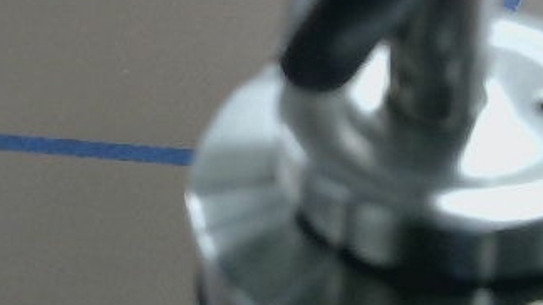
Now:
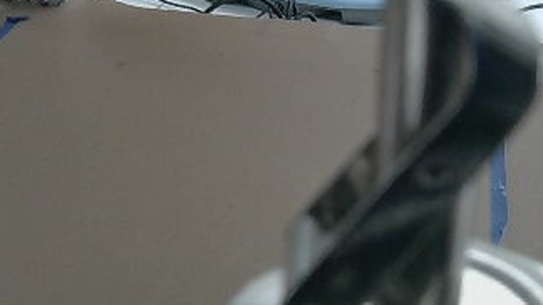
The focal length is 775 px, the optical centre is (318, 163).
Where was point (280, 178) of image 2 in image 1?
out of view
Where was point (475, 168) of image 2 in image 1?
moved
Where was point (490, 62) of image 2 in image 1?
moved
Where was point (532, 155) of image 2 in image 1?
out of view
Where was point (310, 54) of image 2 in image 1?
out of view
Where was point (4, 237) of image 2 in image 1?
out of view
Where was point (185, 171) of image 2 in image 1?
out of view
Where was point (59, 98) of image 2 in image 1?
out of view
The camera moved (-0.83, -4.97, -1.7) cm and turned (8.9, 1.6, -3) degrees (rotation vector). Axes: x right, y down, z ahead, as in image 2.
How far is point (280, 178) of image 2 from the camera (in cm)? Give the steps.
Match in image 1: out of view, so can't triangulate
Depth: about 47.3 cm
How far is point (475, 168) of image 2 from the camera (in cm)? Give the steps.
Match in image 1: it moved, so can't triangulate
Depth: about 12.6 cm
